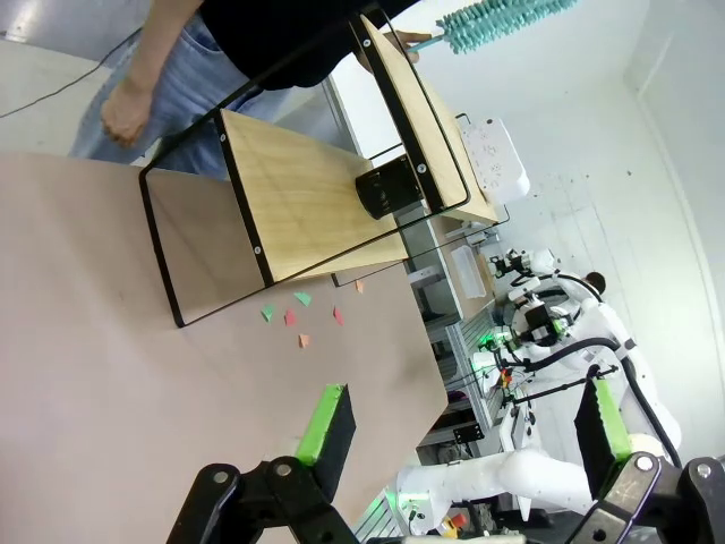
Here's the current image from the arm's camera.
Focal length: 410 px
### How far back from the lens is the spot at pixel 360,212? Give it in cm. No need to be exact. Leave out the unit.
63

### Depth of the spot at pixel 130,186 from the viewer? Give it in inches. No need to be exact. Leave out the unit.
18

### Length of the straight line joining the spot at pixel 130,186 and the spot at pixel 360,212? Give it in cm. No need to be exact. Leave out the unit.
34

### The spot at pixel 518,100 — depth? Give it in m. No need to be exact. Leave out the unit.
3.10

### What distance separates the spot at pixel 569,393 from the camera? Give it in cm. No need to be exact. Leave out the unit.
312

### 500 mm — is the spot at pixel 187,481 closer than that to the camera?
Yes.

